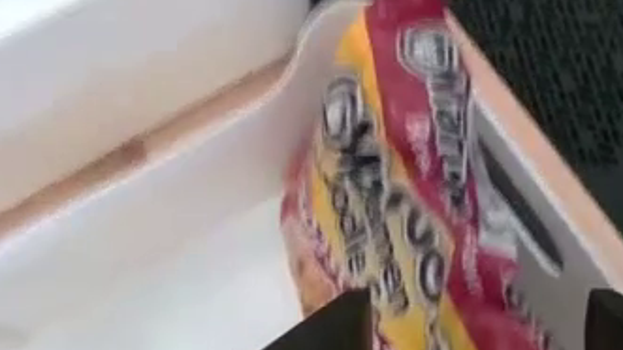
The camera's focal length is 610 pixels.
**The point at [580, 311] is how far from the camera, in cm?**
That's 13.6cm.

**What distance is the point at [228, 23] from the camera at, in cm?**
24.0cm or so.

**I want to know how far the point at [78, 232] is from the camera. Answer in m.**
Roughly 0.209m from the viewpoint.

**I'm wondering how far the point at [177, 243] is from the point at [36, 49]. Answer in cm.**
roughly 7.9cm

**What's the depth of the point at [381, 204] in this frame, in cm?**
About 13.9cm.

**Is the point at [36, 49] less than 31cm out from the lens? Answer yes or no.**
yes

